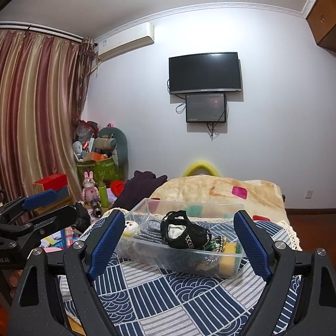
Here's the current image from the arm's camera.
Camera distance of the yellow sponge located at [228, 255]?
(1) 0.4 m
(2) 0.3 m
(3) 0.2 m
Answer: 3
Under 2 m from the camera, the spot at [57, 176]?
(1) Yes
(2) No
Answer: 1
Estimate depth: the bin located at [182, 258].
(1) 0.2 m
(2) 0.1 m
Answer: 1
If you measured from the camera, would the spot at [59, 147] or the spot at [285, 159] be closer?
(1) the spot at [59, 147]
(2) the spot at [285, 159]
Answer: 2
